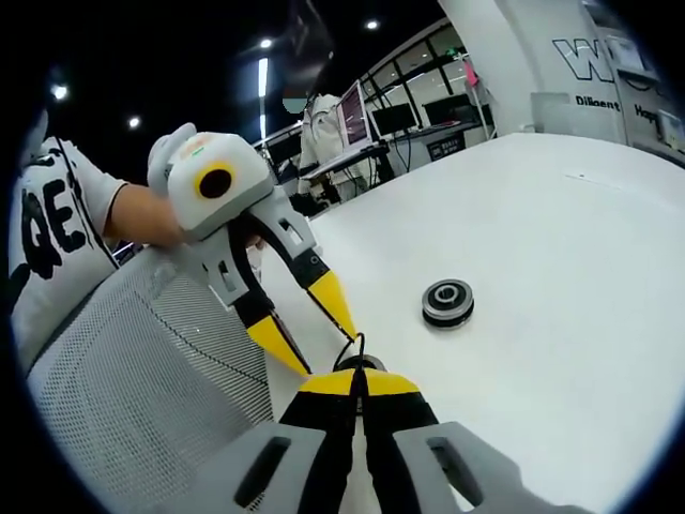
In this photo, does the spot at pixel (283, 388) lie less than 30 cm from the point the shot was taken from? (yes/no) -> Yes.
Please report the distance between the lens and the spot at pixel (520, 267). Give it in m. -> It's about 0.172 m away.
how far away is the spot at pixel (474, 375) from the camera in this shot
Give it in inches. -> It's about 4.7 in away.
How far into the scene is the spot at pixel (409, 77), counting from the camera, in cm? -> Maybe 290.8 cm.
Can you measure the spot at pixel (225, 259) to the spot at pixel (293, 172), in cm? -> My estimate is 373.9 cm.
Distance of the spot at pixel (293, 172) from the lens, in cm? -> Roughly 345.4 cm.
